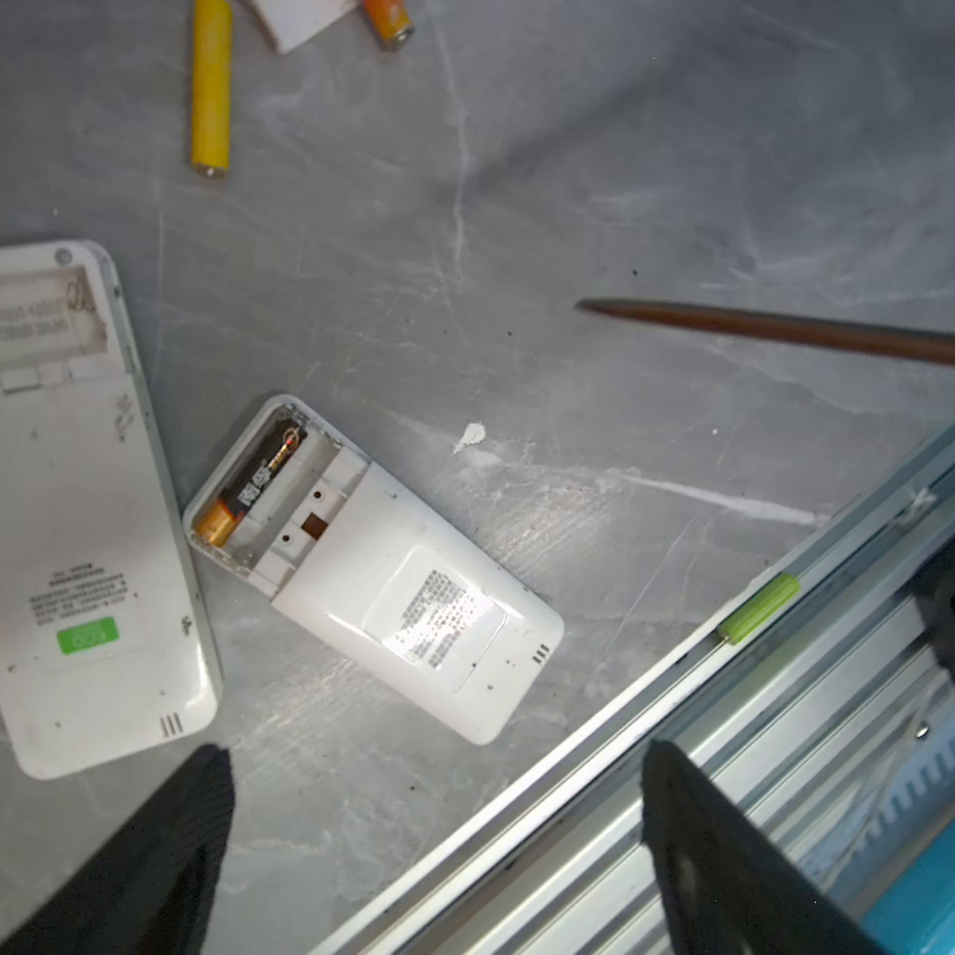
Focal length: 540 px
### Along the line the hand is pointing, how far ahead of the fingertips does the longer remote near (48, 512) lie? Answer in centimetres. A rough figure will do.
7 cm.

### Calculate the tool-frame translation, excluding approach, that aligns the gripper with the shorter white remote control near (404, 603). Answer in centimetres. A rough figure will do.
Left 1 cm, down 3 cm.

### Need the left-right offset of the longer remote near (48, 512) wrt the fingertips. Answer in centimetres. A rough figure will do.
Left 11 cm.

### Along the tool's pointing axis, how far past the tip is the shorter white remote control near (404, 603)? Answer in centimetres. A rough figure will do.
8 cm.

